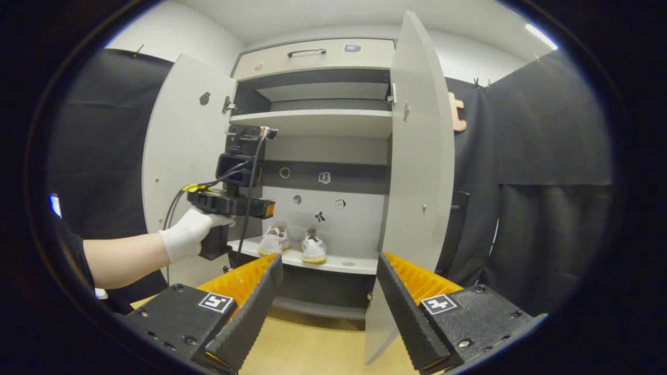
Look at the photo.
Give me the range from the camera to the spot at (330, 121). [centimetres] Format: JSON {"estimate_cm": 50.8}
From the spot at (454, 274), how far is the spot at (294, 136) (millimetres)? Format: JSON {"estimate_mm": 1247}
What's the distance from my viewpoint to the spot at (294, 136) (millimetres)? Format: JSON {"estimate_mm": 734}
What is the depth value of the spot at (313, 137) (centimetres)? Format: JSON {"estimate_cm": 72.2}
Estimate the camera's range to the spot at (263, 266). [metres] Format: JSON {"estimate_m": 0.121}
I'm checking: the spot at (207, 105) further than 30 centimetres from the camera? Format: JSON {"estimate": true}
